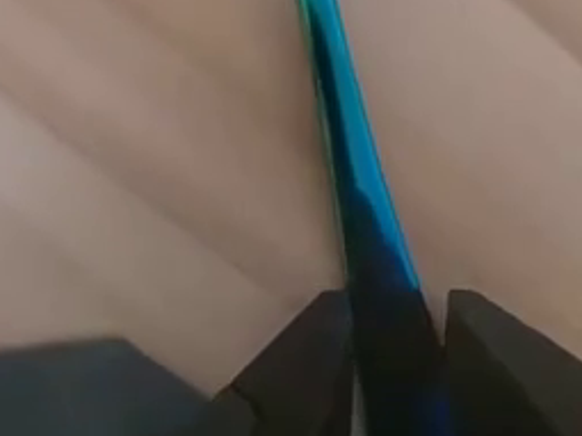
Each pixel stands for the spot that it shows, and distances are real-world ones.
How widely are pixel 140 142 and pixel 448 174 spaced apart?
0.129ft

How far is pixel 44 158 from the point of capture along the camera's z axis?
3.58 inches

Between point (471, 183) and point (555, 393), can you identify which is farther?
point (471, 183)

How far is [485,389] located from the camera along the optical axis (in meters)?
0.09

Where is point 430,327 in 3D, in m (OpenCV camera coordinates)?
(0.018, 0.014, 0.095)

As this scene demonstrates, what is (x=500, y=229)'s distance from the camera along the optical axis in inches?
3.85

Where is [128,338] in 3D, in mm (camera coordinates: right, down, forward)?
(-20, 15, 92)

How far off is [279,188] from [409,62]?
2.3 cm

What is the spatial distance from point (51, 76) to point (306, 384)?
0.05m

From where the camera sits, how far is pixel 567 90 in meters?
0.10

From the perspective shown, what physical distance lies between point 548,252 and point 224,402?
0.167ft

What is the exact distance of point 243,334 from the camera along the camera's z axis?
0.302 ft

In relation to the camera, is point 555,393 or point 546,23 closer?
point 555,393

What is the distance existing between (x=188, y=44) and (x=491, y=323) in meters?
0.05

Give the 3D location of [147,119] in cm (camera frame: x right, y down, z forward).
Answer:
(-1.7, -1.2, 9.2)

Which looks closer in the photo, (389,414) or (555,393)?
(555,393)

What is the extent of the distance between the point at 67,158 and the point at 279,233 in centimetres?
2.7

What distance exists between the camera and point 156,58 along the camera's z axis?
91 millimetres

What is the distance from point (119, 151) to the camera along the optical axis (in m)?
0.09

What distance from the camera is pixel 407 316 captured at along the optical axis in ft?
0.31

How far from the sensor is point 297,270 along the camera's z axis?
0.302ft
